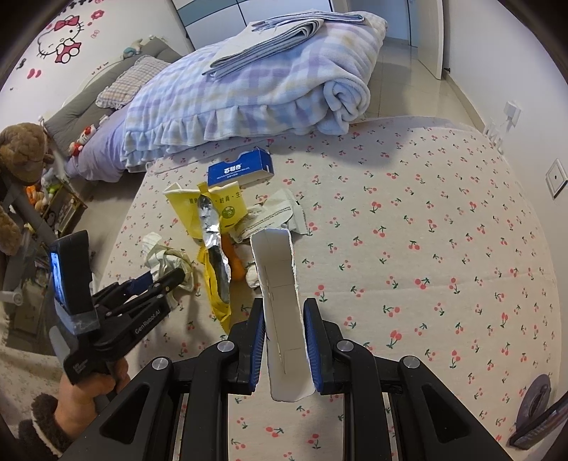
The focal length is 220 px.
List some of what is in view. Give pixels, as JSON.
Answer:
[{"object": "fuzzy brown sleeve", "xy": [42, 422]}]

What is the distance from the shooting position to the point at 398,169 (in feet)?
0.892

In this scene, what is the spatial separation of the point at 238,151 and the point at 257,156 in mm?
77

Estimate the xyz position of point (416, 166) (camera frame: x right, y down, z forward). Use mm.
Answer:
(195, -124, 268)

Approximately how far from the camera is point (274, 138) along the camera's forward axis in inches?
13.76

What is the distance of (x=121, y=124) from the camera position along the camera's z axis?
57.0 centimetres

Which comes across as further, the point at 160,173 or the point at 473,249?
the point at 160,173

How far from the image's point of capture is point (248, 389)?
6.1cm

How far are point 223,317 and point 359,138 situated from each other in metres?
0.333

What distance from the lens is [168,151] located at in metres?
0.393

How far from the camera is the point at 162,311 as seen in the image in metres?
0.165

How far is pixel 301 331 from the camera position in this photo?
0.103 metres

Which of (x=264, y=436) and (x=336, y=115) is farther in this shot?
(x=336, y=115)

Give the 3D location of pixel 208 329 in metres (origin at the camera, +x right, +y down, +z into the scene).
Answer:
(-0.090, 0.092, 0.230)

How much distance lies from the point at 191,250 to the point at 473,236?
14.94 inches

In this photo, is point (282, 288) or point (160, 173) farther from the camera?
point (160, 173)

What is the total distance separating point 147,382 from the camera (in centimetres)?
4.9

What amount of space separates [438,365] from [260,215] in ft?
0.881
